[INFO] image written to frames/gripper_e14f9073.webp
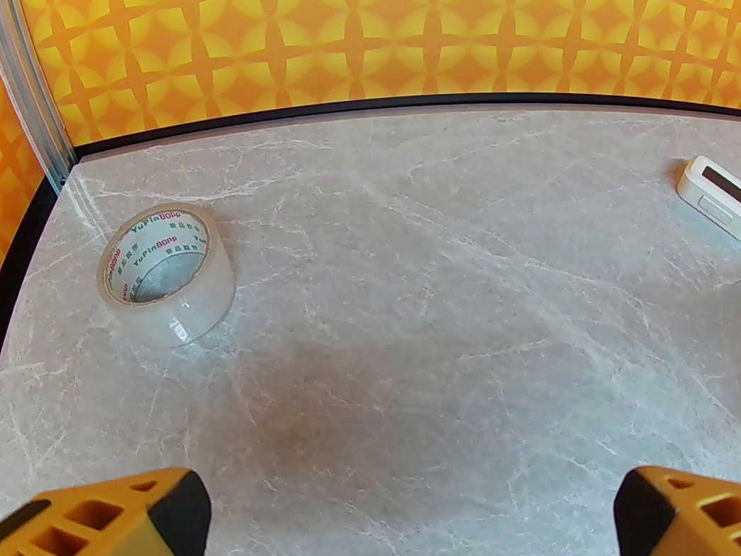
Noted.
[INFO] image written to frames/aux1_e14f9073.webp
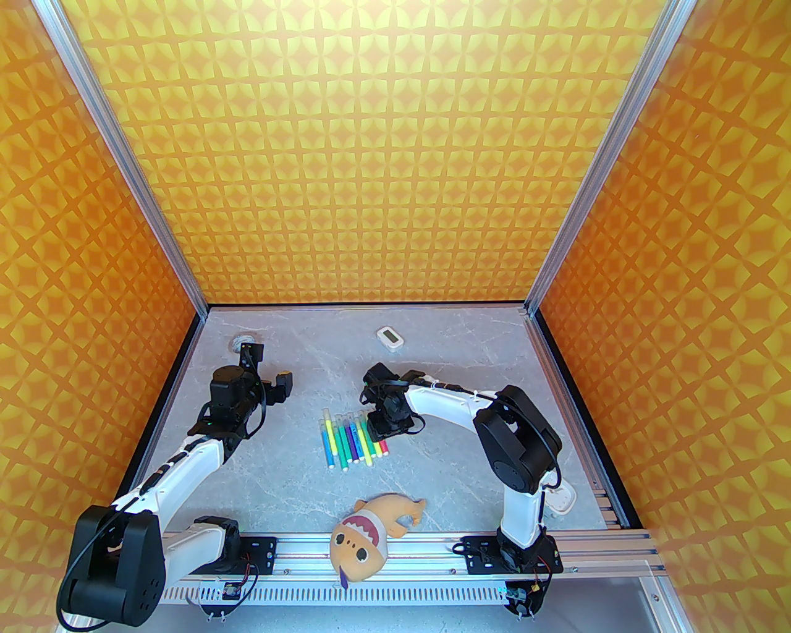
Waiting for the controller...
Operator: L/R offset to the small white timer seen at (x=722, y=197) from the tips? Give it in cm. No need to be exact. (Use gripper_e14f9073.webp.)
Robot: right by 30
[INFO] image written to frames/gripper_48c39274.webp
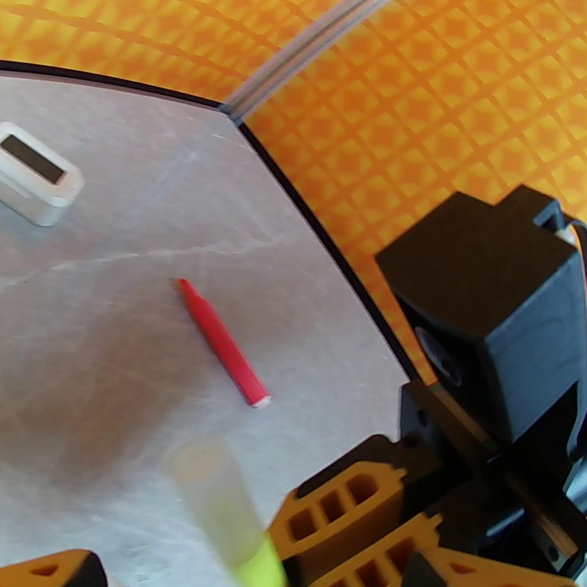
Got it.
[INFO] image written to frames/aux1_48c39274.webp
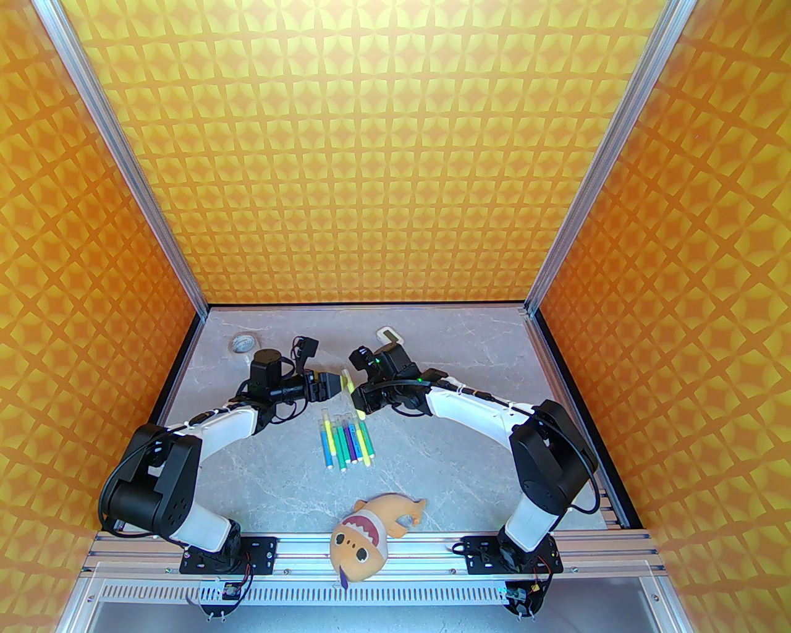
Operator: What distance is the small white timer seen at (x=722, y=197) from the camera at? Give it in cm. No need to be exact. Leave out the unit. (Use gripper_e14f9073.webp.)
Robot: 35
